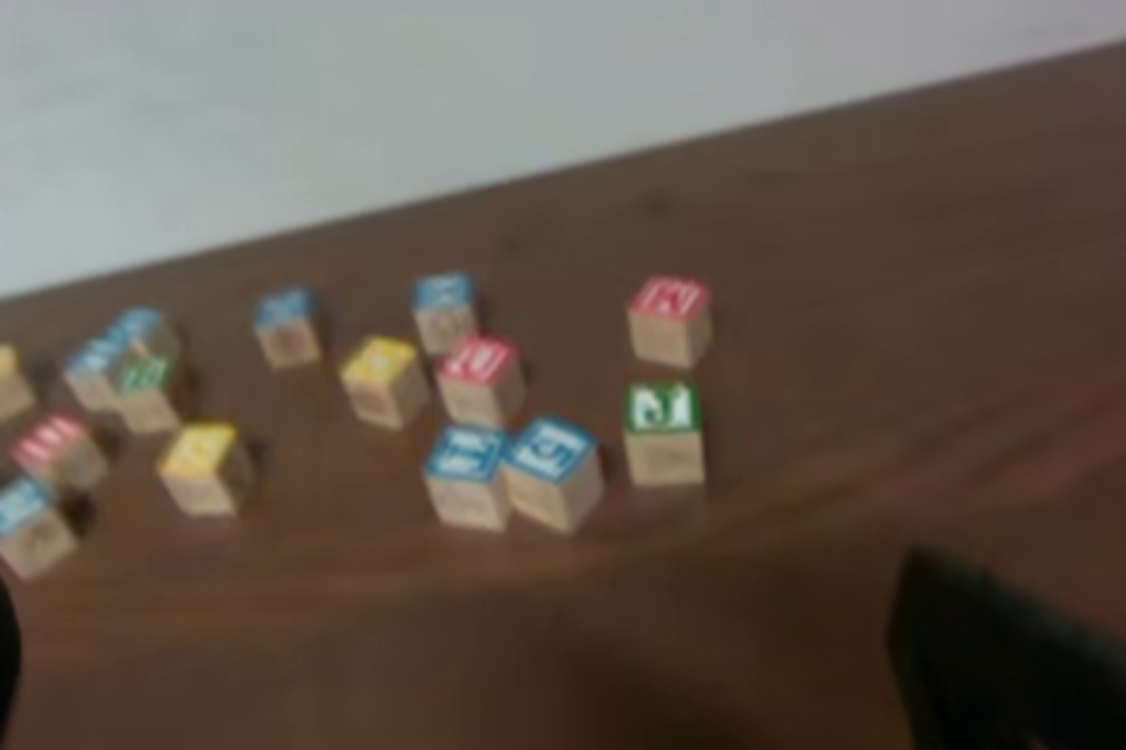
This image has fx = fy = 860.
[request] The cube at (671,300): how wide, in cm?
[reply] Close to 3.8 cm.
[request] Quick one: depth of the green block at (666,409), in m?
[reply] It's about 0.357 m away.
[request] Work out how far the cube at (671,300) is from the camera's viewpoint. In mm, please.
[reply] It's roughly 414 mm from the lens.
